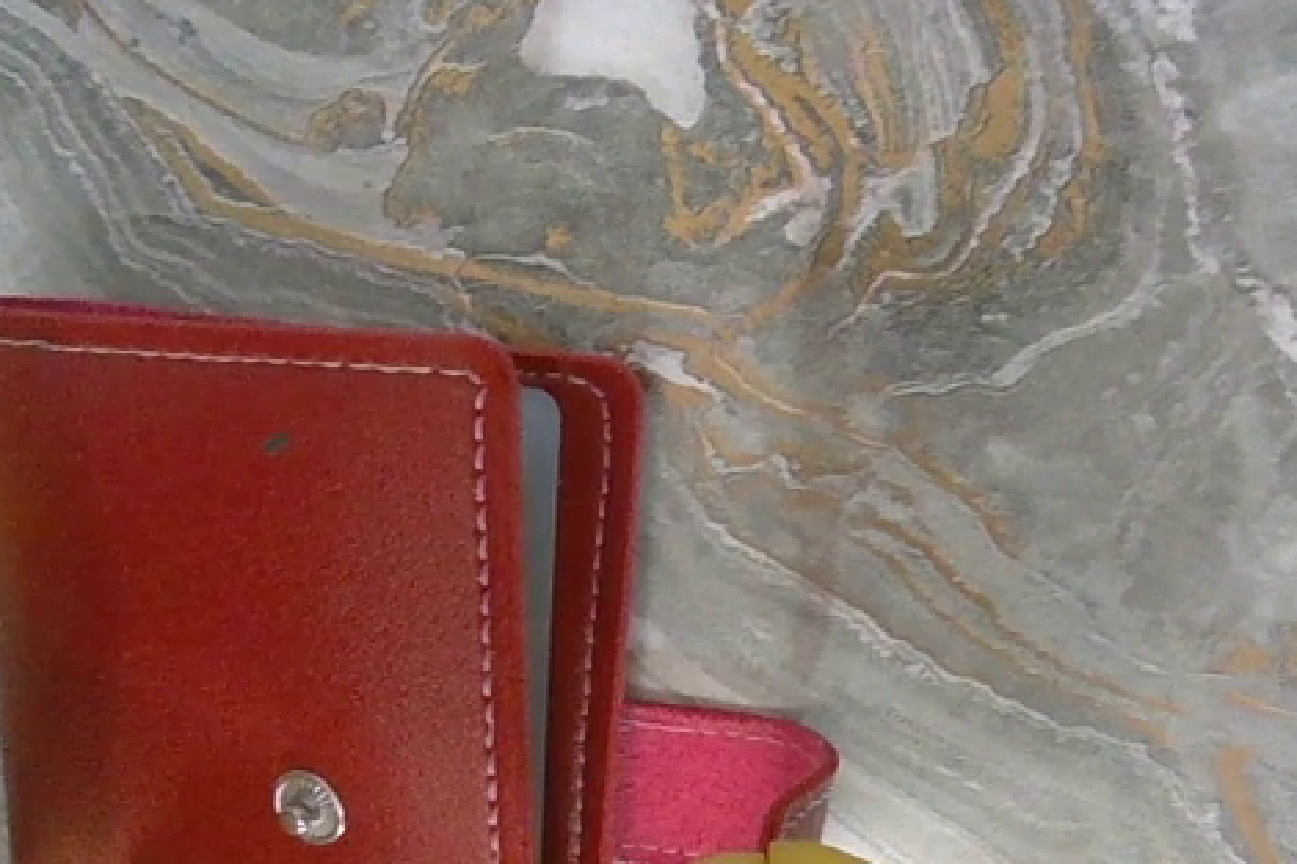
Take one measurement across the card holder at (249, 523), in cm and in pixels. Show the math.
True size ≈ 8.8 cm
Opposite edges: (6, 772), (641, 438)
Apparent size = sqrt((641 - 6)^2 + (772 - 438)^2) = 717 px
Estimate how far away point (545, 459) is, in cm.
11.6
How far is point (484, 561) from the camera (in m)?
0.11
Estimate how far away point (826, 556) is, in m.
0.12
